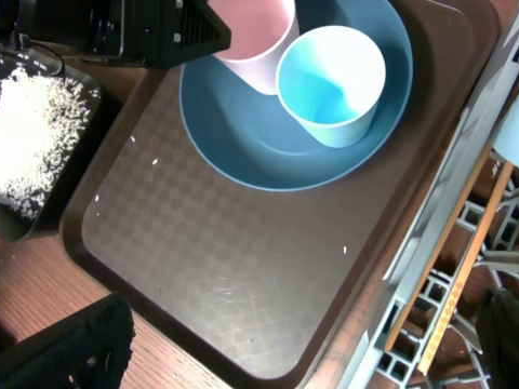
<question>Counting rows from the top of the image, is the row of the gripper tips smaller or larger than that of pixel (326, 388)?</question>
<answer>smaller</answer>
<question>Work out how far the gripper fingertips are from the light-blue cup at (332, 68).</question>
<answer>approx. 23.8 cm</answer>
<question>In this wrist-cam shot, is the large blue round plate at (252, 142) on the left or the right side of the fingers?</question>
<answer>left</answer>
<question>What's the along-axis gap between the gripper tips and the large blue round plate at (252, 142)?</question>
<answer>approx. 25.8 cm</answer>
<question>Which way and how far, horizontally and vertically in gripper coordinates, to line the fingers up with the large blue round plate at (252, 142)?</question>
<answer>left by 4.4 cm / down by 2.6 cm</answer>
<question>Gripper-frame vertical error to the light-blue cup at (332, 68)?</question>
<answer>up by 4.5 cm</answer>
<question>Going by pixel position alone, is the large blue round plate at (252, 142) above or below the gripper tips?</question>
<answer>above</answer>
